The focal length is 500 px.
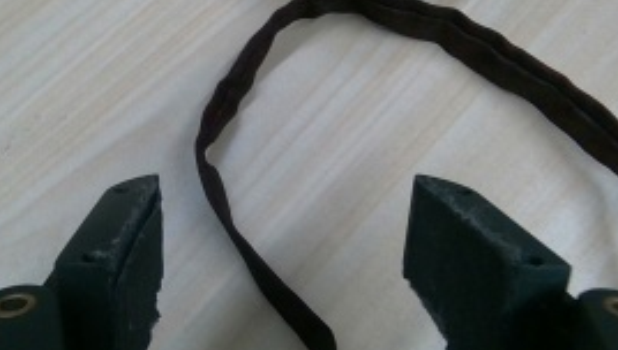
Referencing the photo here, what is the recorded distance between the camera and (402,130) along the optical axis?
158mm

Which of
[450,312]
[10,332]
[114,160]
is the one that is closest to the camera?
[10,332]

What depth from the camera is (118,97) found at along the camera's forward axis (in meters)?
0.16

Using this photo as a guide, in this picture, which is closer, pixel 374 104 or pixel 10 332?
pixel 10 332

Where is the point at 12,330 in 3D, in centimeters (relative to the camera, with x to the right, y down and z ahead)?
(-3.6, 1.9, 5.7)

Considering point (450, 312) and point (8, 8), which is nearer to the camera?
point (450, 312)

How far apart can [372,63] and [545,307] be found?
10.5cm

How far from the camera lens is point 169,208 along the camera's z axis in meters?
0.15

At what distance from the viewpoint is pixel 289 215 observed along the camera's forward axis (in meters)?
0.15

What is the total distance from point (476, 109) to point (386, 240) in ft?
0.17

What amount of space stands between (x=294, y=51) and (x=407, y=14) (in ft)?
0.12

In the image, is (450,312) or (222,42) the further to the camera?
(222,42)

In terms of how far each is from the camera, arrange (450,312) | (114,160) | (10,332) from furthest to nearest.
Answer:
(114,160)
(450,312)
(10,332)

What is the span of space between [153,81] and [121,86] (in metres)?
0.01

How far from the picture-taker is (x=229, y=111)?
0.15 metres

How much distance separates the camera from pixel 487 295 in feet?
0.26

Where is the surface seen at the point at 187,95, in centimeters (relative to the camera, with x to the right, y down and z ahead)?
(-3.9, -2.6, 15.8)

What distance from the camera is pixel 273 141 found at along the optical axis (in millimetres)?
154

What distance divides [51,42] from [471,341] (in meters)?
0.15

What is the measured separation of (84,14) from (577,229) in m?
0.17

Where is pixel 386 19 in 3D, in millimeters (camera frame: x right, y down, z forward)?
(24, -50, 166)

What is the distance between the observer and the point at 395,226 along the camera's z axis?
5.84 inches

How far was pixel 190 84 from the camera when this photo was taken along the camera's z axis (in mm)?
159
